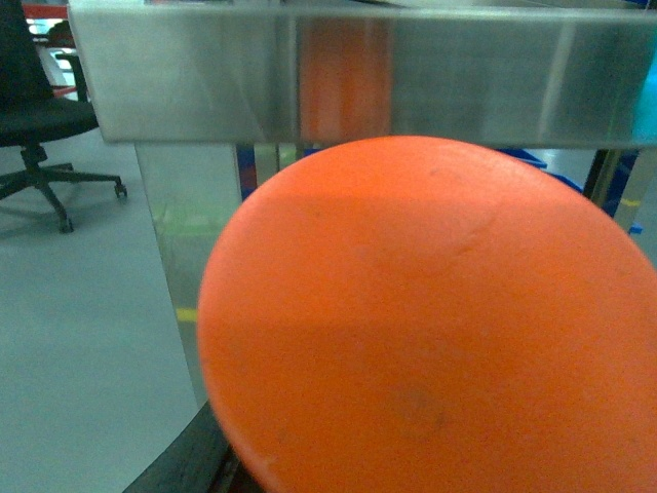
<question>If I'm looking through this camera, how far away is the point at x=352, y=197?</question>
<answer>It's roughly 7.4 cm from the lens.</answer>
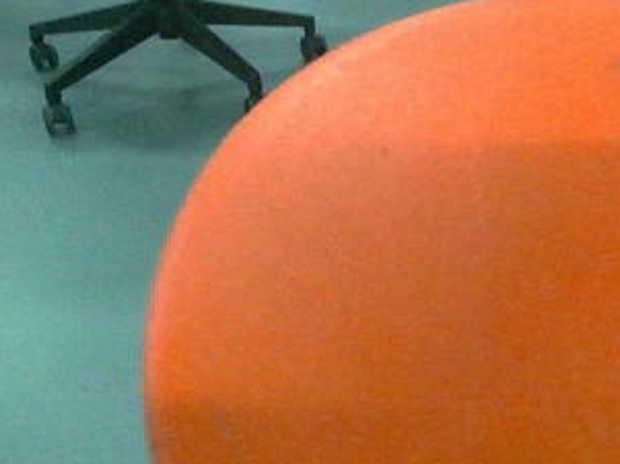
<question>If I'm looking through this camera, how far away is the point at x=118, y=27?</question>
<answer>It's roughly 171.8 cm from the lens.</answer>
